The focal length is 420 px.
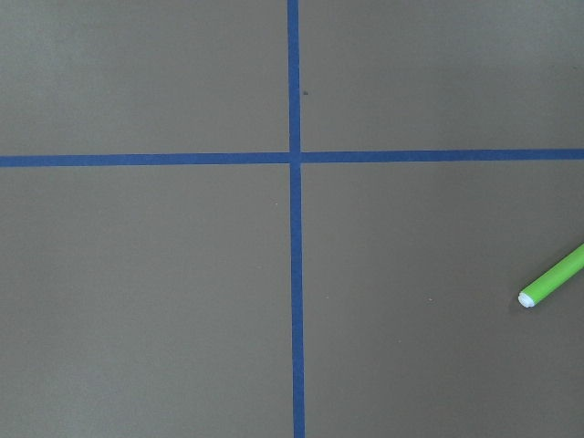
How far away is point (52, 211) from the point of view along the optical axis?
383 millimetres

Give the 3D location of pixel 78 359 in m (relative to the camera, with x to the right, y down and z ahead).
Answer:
(-0.192, 0.124, 0.379)

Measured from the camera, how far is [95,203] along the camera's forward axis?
383mm

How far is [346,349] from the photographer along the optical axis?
14.93 inches

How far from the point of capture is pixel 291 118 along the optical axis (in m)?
0.385

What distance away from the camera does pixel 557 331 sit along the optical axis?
379mm

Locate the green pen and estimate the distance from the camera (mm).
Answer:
[553, 278], 365 mm

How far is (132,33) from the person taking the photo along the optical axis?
1.272ft

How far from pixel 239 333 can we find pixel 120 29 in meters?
0.298

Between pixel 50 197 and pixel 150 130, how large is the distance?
4.28 inches

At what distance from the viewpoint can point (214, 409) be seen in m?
0.378

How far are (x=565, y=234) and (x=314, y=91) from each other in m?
0.261

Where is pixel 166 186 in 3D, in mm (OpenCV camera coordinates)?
(-114, -31, 383)

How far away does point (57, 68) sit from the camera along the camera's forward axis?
0.387m

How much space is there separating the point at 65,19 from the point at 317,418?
42.9 cm
